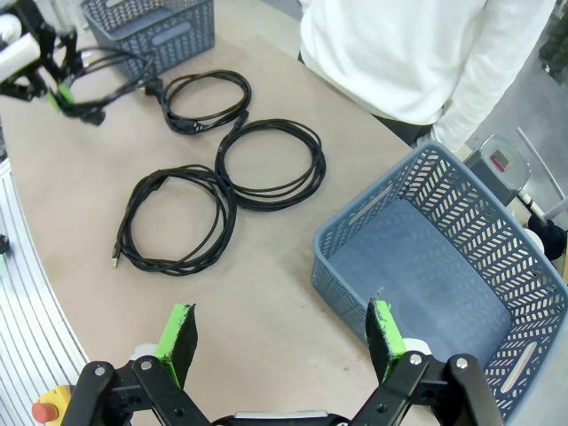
Which of the two, the surface at <237, 396> or the surface at <379, 223>, is further from the camera? Return JSON.
Answer:
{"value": "surface at <379, 223>"}
What's the z-distance of the surface at <112, 336> from the camera? I need it in inches. Return JSON.
Answer:
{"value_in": 14.5}
What's the distance to the surface at <262, 74> from the camera position? I need it in inches. Return JSON.
Answer:
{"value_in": 22.8}
If I drew a straight line from the surface at <112, 336> to the surface at <262, 74>, how long would it be? I need it in inches. Return JSON.
Answer:
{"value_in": 20.5}
depth of the surface at <429, 48>
I need it in inches. Return JSON.
Answer:
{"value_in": 16.5}
the depth at the surface at <99, 299>? I need it in inches. Return JSON.
Answer:
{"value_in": 15.3}
Depth estimate for the surface at <461, 14>, please. I need it in inches. Return JSON.
Answer:
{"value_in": 13.6}
